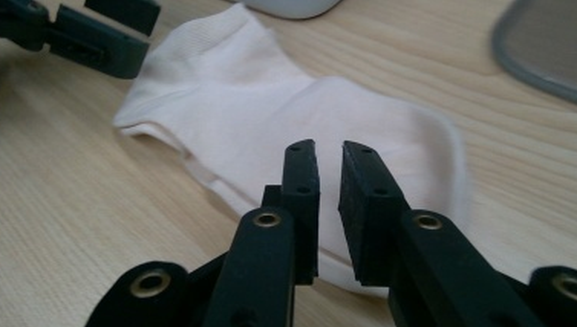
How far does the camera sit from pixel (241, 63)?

17.6 cm.

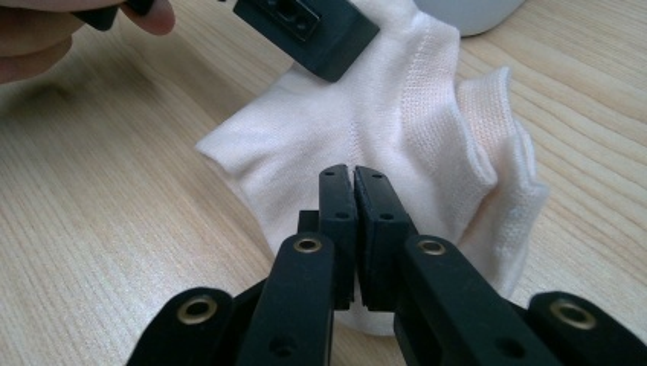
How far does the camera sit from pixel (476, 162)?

8.8 cm.

